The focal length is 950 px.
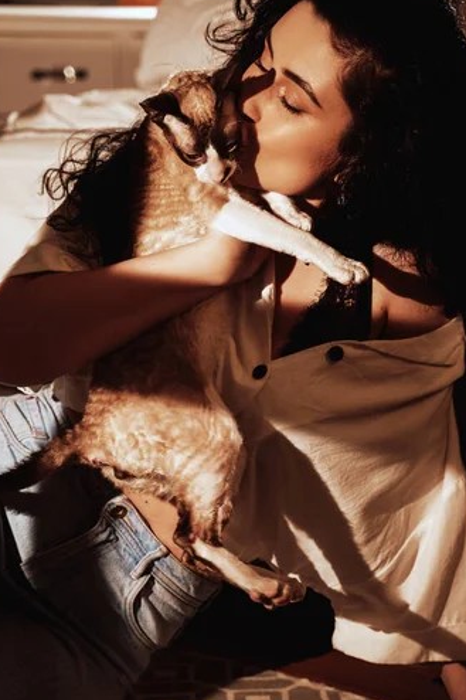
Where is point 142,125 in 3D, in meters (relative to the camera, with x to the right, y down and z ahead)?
(-0.09, -0.21, 0.90)

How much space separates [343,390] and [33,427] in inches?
14.3

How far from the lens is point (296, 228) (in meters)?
0.86

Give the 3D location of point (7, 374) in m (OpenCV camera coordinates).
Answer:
(-0.22, 0.02, 0.92)

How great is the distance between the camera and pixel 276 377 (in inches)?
41.3

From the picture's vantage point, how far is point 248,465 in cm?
107

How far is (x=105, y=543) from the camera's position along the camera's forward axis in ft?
3.44

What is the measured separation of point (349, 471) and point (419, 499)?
0.11m

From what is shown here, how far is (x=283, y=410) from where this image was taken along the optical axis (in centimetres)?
107

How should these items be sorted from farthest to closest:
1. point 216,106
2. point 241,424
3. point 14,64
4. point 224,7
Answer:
point 14,64 > point 224,7 > point 241,424 > point 216,106

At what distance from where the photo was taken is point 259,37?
1.03m

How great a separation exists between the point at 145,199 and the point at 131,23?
2945 mm

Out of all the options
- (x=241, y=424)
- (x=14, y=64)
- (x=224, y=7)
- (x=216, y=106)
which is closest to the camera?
(x=216, y=106)

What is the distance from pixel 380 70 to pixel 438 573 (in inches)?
22.8

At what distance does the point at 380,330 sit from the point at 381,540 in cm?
25

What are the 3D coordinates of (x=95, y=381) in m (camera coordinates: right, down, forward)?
(-0.13, 0.03, 0.94)

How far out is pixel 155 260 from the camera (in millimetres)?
892

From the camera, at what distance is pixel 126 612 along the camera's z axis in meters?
1.05

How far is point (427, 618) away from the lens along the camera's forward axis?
3.71 feet

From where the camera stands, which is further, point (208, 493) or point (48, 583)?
point (48, 583)

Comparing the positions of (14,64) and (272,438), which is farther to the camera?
(14,64)

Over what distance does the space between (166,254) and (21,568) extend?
0.42m

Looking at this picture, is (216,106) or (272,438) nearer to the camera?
(216,106)
